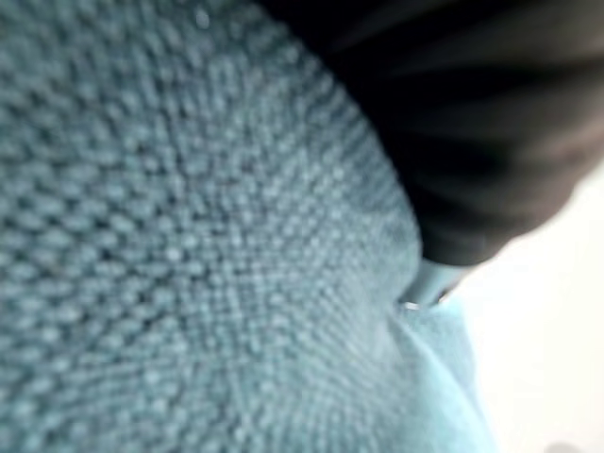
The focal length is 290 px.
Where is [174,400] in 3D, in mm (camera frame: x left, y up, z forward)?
(21, -25, 47)

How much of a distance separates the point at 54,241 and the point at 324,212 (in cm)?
4.4

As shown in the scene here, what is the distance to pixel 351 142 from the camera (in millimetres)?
65

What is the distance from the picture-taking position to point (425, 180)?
0.074 metres

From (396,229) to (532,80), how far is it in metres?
0.038

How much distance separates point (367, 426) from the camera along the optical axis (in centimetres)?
6.6

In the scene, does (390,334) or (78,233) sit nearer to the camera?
(78,233)

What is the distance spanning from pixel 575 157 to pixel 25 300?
0.318 ft

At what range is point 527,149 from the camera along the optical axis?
0.061 meters

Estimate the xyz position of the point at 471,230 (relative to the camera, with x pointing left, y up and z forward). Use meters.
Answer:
(-0.044, 0.003, 0.080)

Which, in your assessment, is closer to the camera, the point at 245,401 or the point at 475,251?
the point at 245,401

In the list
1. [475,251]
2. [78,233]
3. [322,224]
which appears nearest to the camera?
[78,233]

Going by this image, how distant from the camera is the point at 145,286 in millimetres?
47

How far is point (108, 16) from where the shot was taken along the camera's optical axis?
0.042 m

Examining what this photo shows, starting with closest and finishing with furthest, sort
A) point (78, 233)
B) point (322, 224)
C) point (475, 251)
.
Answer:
point (78, 233) < point (322, 224) < point (475, 251)

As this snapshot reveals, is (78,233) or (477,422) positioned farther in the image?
(477,422)

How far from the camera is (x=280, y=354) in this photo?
5.8cm

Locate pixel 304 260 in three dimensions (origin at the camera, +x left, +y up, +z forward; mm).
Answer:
(1, -3, 60)

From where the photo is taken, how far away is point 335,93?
0.061m

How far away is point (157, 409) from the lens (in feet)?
0.152

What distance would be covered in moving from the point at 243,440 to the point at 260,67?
2.61 inches

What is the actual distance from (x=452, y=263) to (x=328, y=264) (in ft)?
0.157

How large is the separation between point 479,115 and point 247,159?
4.6 centimetres
